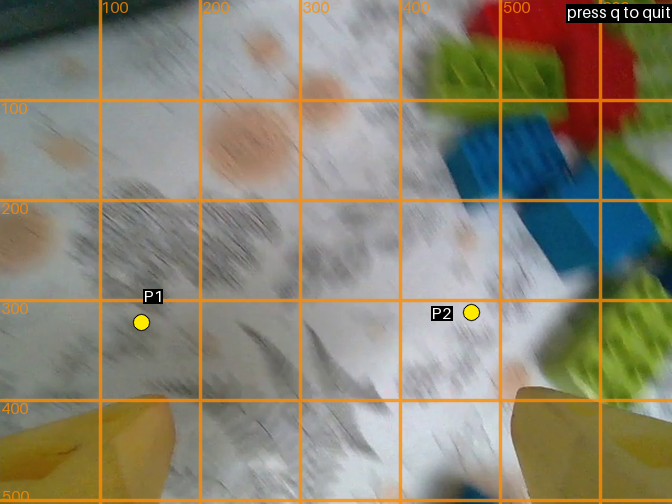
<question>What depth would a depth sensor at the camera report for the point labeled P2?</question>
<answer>199 mm.</answer>
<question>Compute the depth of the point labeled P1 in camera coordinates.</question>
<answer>177 mm.</answer>
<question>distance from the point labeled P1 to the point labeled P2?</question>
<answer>144 mm.</answer>
